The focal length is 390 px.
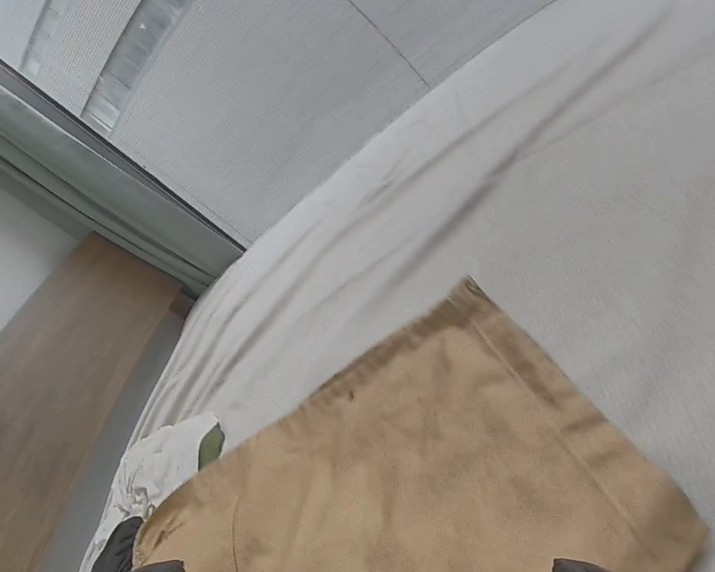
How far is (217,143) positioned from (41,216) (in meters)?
0.719

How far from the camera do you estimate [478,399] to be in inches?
8.50

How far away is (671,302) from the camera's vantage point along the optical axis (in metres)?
0.174

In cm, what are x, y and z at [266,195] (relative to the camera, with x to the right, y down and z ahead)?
(-29.6, -30.4, 130.7)

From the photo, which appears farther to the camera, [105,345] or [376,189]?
[105,345]

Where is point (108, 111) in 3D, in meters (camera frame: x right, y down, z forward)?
(-0.820, -0.612, 1.184)

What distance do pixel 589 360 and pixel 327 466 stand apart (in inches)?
7.79

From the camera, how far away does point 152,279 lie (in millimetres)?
1339

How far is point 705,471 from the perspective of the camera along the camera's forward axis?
0.112 metres

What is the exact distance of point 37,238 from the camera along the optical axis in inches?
46.93

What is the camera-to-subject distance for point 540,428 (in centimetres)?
17.9

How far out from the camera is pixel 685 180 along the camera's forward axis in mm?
216

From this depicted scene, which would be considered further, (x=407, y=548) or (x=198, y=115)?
(x=198, y=115)

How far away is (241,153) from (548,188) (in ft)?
3.656

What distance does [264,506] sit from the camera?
0.271 meters

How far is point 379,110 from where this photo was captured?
1122 mm

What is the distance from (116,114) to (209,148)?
0.356m

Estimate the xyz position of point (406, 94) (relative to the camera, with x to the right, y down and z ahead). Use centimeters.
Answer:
(13.4, -54.2, 108.7)

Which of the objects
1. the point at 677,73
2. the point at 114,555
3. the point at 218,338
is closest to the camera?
the point at 677,73

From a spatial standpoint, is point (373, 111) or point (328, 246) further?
point (373, 111)

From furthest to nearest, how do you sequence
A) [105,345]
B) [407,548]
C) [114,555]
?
[105,345], [114,555], [407,548]

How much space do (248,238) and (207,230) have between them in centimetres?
15.5

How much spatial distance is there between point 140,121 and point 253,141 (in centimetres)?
39.6
